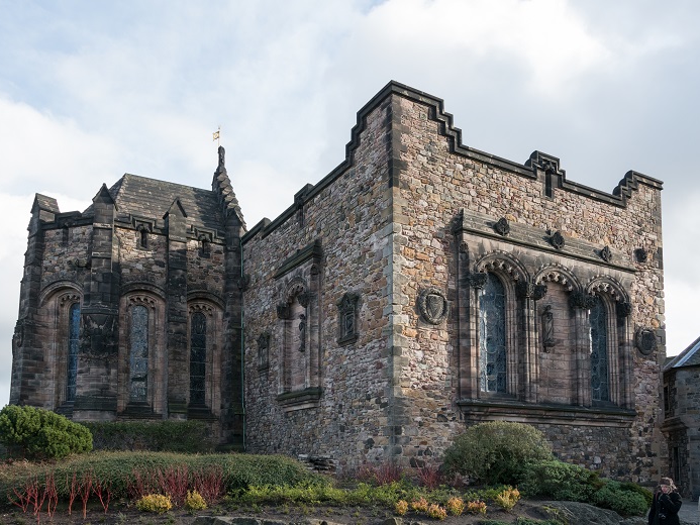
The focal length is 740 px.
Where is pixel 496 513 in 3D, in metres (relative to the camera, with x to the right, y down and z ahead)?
(2.50, 4.28, 12.60)

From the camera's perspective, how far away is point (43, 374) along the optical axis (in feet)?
76.6

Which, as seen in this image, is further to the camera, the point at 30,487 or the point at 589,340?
the point at 589,340

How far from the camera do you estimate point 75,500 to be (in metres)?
12.0

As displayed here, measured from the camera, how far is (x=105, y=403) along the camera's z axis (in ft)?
72.8

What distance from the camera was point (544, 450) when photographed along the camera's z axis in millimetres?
15108

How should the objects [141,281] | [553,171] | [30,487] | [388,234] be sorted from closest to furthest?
[30,487], [388,234], [553,171], [141,281]

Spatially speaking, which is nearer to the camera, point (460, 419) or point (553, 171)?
point (460, 419)

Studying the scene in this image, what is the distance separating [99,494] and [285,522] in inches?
128

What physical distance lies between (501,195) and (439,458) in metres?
6.75

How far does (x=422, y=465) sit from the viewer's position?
15749mm

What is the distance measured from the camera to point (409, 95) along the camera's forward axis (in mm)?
17398

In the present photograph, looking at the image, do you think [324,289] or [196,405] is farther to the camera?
[196,405]

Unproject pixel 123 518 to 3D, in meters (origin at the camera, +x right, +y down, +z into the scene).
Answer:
(-3.37, 3.82, 11.04)

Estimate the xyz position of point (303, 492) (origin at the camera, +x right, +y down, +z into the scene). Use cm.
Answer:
(-79, 389, 1251)

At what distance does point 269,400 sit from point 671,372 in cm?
1196

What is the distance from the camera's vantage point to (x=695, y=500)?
2002 cm

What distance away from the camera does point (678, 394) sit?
21.3m

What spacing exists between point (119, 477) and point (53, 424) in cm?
676

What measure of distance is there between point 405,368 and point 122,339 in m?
11.5

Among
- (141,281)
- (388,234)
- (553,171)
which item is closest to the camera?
(388,234)

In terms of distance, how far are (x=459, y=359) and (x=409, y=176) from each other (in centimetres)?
436

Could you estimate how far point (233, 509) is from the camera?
11840mm
